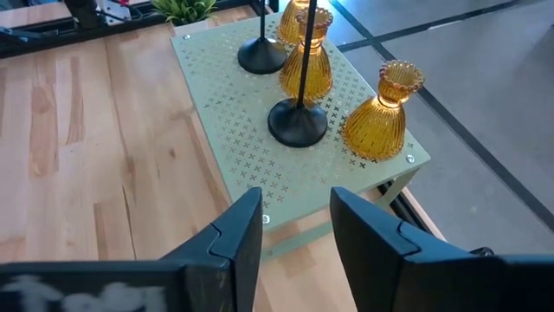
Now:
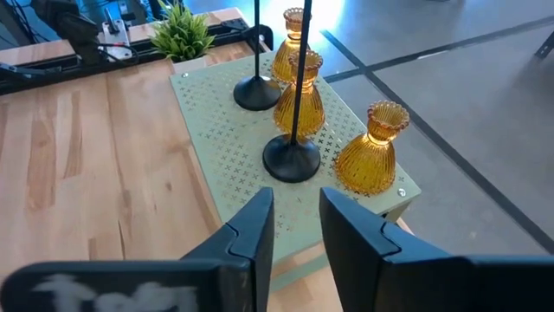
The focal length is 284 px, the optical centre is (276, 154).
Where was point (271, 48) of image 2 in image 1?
[276, 11]
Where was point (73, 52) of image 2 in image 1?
[69, 15]
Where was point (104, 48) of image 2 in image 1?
[101, 11]
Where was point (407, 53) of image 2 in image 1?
[417, 23]
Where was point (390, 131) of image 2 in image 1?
[403, 92]
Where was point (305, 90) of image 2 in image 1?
[313, 51]
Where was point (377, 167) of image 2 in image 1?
[386, 132]
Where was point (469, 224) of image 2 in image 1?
[471, 198]
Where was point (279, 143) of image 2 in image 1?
[284, 107]
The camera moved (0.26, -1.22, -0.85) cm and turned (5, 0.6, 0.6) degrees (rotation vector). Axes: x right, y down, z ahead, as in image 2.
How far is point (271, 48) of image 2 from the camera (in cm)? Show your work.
Same point in image 1: (276, 11)
Lens distortion: small
With the camera's turn undone = (276, 11) rotated by (-5, -0.6, -0.6) degrees = (272, 41)
Disparity in y = 41 - 48 = -7 px, too small to triangulate
Depth by eye ~ 76.2 cm
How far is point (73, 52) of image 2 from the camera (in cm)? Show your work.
Same point in image 1: (69, 15)
Lens distortion: small
With the camera's turn undone = (69, 15) rotated by (-5, -0.6, -0.6) degrees = (71, 46)
Disparity in y = 46 - 52 = -6 px, too small to triangulate
Depth by eye ~ 68.7 cm
